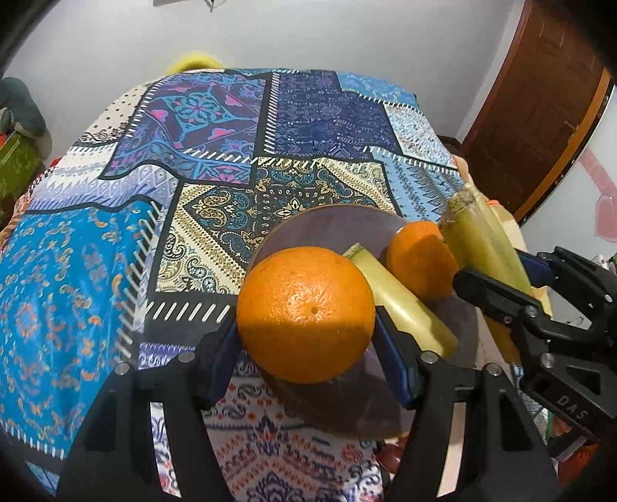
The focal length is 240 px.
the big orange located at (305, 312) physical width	5.8 centimeters.
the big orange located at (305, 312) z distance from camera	8.3 centimeters.
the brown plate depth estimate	12.4 centimeters.
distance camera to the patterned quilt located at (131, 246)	14.5 centimeters.
